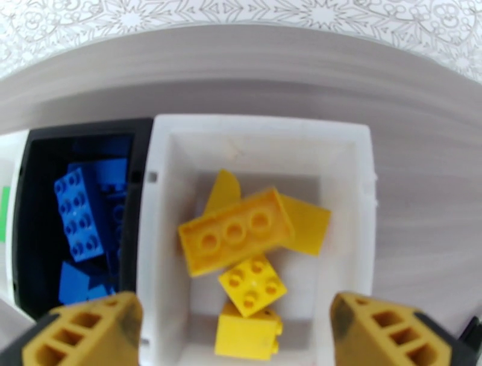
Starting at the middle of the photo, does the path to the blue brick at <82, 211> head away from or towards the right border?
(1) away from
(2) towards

(1) away from

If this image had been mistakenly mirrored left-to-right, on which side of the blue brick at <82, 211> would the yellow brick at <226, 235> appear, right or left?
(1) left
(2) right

(1) left

